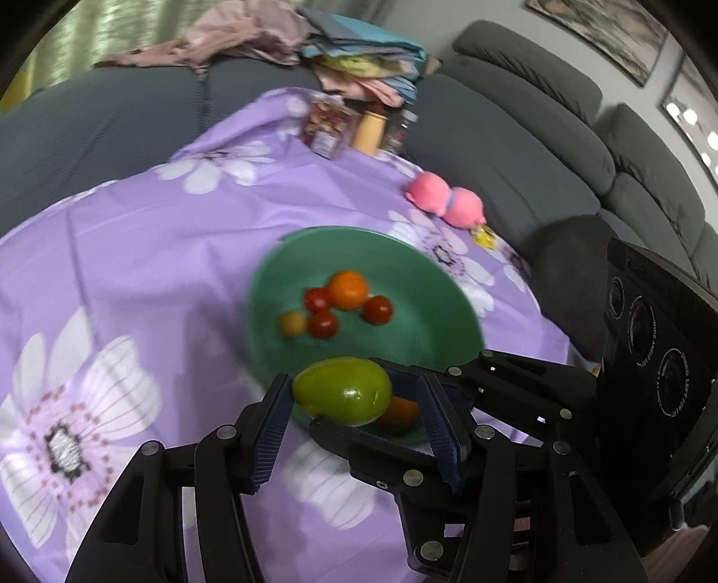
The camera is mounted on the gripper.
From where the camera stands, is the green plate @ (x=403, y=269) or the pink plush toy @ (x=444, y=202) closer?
green plate
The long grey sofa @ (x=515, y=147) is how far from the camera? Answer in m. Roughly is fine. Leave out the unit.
0.57
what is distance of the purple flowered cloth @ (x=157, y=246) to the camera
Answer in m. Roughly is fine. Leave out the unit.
0.25
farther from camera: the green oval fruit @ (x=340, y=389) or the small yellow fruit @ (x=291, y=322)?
small yellow fruit
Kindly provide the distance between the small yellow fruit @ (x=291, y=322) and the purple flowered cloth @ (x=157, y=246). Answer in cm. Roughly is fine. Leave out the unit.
19
